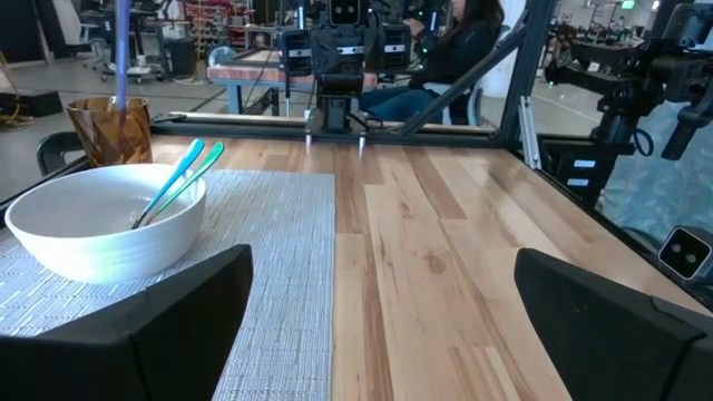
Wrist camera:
Query: how far ahead of the gripper tips is the bowl @ (x=70, y=218) along its axis
Answer in cm. Answer in JSON.
Result: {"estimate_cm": 24.2}
